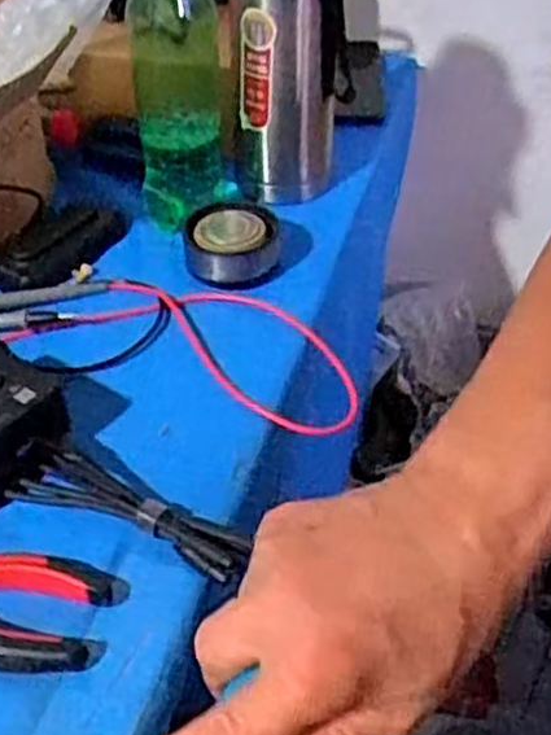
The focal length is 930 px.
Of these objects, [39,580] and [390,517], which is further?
[39,580]

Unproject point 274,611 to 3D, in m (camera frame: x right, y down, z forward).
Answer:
(-0.001, 0.079, 0.308)

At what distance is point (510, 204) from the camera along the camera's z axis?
3.364ft

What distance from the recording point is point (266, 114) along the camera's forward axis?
68.0 cm

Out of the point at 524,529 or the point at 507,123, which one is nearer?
the point at 524,529

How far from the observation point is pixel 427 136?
0.982 meters

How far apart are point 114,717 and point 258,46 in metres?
0.451

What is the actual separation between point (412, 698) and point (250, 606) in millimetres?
61

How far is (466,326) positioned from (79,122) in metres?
0.501

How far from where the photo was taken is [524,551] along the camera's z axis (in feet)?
1.059

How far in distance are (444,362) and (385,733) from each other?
76.3 cm

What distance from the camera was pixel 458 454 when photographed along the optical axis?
0.342m

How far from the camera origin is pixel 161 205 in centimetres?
70.3

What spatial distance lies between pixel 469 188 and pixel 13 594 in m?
0.723

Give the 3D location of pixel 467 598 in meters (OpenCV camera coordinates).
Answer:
(0.063, 0.075, 0.313)

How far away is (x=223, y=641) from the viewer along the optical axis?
0.329 m

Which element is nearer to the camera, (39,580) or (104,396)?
(39,580)

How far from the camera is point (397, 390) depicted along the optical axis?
40.75 inches

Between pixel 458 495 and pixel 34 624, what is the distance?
22.9cm

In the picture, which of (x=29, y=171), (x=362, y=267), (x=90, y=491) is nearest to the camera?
(x=90, y=491)

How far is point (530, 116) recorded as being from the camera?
0.969 m

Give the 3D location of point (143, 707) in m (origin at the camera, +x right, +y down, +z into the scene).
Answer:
(-0.059, 0.150, 0.415)

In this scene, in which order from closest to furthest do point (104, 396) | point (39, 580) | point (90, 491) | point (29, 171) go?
point (39, 580) → point (90, 491) → point (104, 396) → point (29, 171)
